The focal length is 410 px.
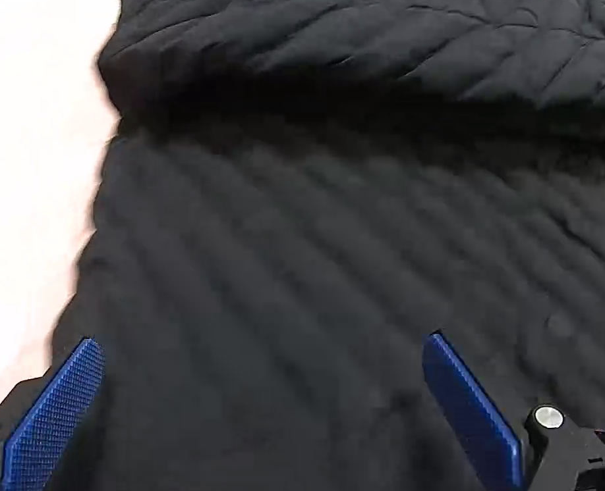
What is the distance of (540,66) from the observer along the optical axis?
0.174 m

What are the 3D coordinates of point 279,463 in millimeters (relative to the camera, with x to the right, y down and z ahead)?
(-7, 77, 128)

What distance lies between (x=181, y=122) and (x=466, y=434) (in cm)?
18.4

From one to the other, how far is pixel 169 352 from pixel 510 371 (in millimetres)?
138

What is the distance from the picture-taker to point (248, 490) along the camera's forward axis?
12.1 cm

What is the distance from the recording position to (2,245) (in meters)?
0.196

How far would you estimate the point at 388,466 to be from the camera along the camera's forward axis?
129 millimetres

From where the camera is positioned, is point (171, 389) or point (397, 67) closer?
point (171, 389)

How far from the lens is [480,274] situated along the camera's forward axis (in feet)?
0.557

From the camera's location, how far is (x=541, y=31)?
7.05 inches

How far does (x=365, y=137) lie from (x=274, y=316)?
0.339 ft

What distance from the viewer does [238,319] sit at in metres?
0.154

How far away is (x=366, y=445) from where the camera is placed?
13.3cm

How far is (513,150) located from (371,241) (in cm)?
11.2

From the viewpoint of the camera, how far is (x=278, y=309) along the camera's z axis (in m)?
0.156

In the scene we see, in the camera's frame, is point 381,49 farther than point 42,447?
Yes

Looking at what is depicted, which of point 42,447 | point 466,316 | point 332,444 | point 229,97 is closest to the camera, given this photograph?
point 42,447

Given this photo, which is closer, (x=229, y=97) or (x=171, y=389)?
(x=171, y=389)

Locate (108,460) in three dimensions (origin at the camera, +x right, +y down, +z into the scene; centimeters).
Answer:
(-6.5, 7.7, 11.6)

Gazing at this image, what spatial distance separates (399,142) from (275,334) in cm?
11.7

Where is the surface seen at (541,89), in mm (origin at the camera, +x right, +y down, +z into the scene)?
(127, -77, 174)

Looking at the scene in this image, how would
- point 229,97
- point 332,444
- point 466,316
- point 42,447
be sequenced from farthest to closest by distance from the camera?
point 229,97 → point 466,316 → point 332,444 → point 42,447

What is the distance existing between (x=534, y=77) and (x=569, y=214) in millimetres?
77
